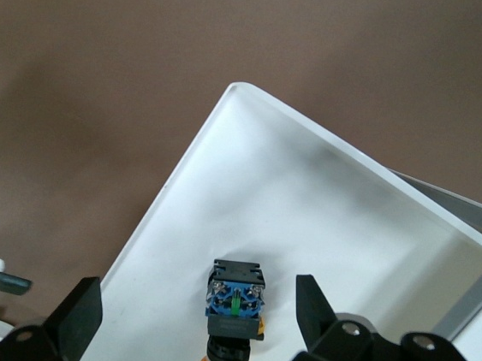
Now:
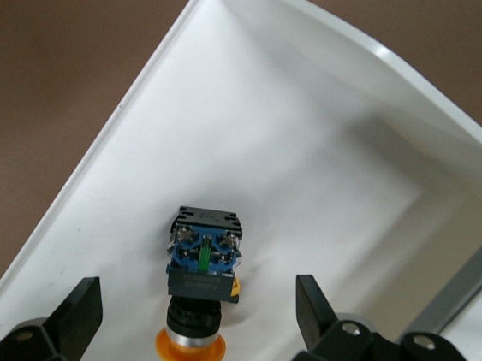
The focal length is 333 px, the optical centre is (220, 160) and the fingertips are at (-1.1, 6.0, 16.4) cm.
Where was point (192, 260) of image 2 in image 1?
[226, 308]
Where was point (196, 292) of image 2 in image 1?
[230, 332]
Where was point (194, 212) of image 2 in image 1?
[226, 266]
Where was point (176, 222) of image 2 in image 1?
[213, 278]
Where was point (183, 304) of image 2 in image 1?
[220, 341]
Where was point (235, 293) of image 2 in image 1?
[261, 332]
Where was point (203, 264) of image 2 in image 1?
[234, 311]
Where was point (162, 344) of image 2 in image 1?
out of view
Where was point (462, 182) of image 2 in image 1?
[453, 233]
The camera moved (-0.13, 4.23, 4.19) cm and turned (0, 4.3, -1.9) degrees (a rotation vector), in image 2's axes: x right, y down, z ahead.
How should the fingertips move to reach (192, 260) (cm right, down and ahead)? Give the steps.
Match in image 1: (226, 308)
Lens distortion: small
Without the rotation = (226, 308) rotated by (0, -4.3, 1.9) degrees = (196, 308)
Shift in y = 308 - 260 = 48 px
Pixels from centre = 308 - 160 = 148 px
Depth = (focal length * move down - pixels from centre * move ahead) / shift = (333 * 4.23 - 148 * 4.19) / 48 = (1408.59 - 620.12) / 48 = 788.47 / 48 = 16.4 cm
Right of the camera = (x - centre x) * depth / focal length = (192 - 220) * 16.4 / 333 = -1.4 cm
Down from the camera = (y - centre y) * depth / focal length = (260 - 160) * 16.4 / 333 = 4.9 cm
From the fingertips = (right, down, depth) - fingertips = (-1.4, 4.9, 16.4) - (-1.1, 6.0, 16.4) = (-0.3, -1.1, 0.0) cm
Is that point where the fingertips would close? yes
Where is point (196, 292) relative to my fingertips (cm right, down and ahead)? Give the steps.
Match in image 1: (230, 332)
Lens distortion: small
Without the rotation = (230, 332) rotated by (0, -4.3, 1.9) degrees = (199, 332)
Shift in y = 332 - 292 = 40 px
Pixels from centre = 332 - 160 = 172 px
Depth = (focal length * move down - pixels from centre * move ahead) / shift = (333 * 4.23 - 172 * 4.19) / 40 = (1408.59 - 720.68) / 40 = 687.91 / 40 = 17.2 cm
Right of the camera = (x - centre x) * depth / focal length = (196 - 220) * 17.2 / 333 = -1.2 cm
Down from the camera = (y - centre y) * depth / focal length = (292 - 160) * 17.2 / 333 = 6.8 cm
From the fingertips = (right, down, depth) - fingertips = (-1.2, 6.8, 17.2) - (-1.1, 6.0, 16.4) = (-0.1, 0.8, 0.8) cm
Is that point where the fingertips would close? maybe
